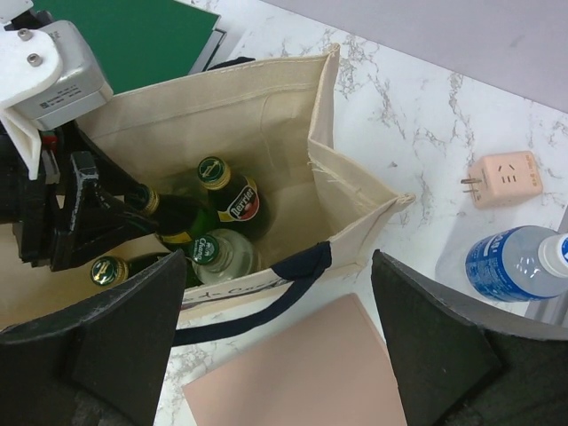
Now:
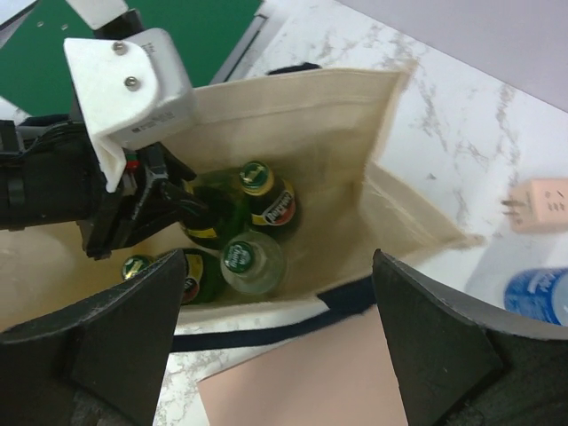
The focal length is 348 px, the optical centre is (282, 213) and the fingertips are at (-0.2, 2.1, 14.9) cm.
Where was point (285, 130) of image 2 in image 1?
[232, 123]
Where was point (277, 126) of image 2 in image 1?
[224, 120]
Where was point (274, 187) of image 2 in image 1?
[232, 180]
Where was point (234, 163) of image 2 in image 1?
[193, 163]
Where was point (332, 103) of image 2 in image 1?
[271, 93]
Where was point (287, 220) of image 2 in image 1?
[252, 215]
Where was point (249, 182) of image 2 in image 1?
[206, 176]
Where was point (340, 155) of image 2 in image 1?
[294, 148]
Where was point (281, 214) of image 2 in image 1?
[245, 208]
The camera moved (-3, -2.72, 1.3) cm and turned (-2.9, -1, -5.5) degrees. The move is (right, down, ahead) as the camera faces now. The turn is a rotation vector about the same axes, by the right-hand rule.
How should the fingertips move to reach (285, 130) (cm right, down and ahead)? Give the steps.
In image 1: (232, 123)
Lens distortion: small
Without the rotation = (232, 123) rotated by (2.9, 1, 5.5) degrees = (247, 100)
Shift in x = 247 - 285 = -38 px
Pixels from centre = 247 - 282 = -35 px
Depth = (focal length · move right - pixels from centre · move ahead) / shift = (348 · (-3) - (-35) · 1.3) / (-38) = (-1044 - (-45.5)) / (-38) = -998.5 / (-38) = 26.3 cm
Right of the camera = (x - centre x) · depth / focal length = (285 - 282) · 26.3 / 348 = 0.2 cm
Down from the camera = (y - centre y) · depth / focal length = (130 - 213) · 26.3 / 348 = -6.3 cm
From the fingertips = (right, down, depth) - fingertips = (0.2, -6.3, 26.3) - (-0.2, 2.1, 14.9) = (0.4, -8.4, 11.4) cm
Is that point where the fingertips would close? no
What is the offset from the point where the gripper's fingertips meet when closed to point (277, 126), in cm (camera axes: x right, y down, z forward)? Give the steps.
In image 1: (224, 120)
Lens distortion: small
Without the rotation = (224, 120) rotated by (2.9, 1, 5.5) degrees = (240, 96)
Shift in x = 240 - 277 = -37 px
Pixels from centre = 240 - 282 = -42 px
Depth = (focal length · move right - pixels from centre · move ahead) / shift = (348 · (-3) - (-42) · 1.3) / (-37) = (-1044 - (-54.6)) / (-37) = -989.4 / (-37) = 26.7 cm
Right of the camera = (x - centre x) · depth / focal length = (277 - 282) · 26.7 / 348 = -0.4 cm
Down from the camera = (y - centre y) · depth / focal length = (126 - 213) · 26.7 / 348 = -6.7 cm
From the fingertips = (right, down, depth) - fingertips = (-0.4, -6.7, 26.7) - (-0.2, 2.1, 14.9) = (-0.2, -8.8, 11.8) cm
Is that point where the fingertips would close? no
